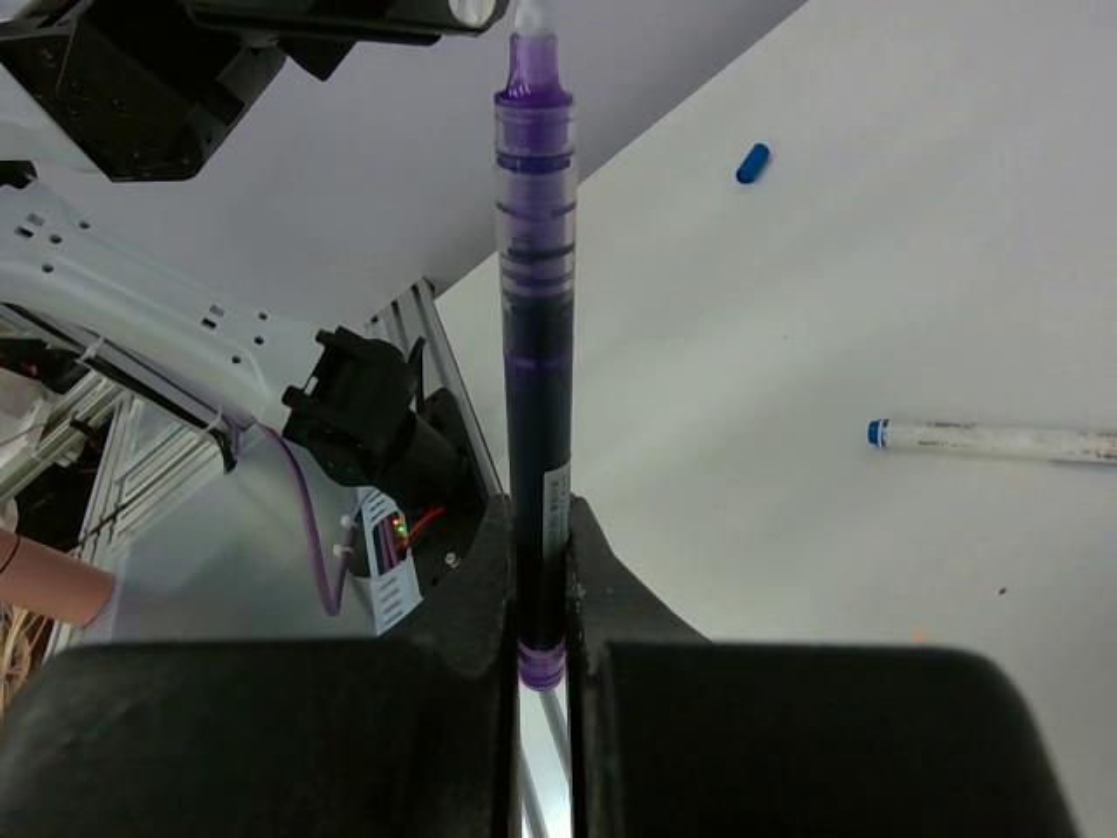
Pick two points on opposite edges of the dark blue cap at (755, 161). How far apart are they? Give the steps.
True span ~ 3.9 cm
Edge pixels: (740, 184), (767, 144)
Span in the image = sqrt((767 - 740)**2 + (184 - 144)**2) = 48 px
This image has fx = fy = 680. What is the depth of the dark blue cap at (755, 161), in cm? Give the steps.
Depth = focal length * true span / span in the image = 680 * 3.9 / 48 = 55.2 cm
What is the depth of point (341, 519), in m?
0.594
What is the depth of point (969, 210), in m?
0.419
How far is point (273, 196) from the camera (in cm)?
66.9
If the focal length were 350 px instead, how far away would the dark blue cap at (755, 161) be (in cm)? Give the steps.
Depth = focal length * true span / span in the image = 350 * 3.9 / 48 = 28.4 cm
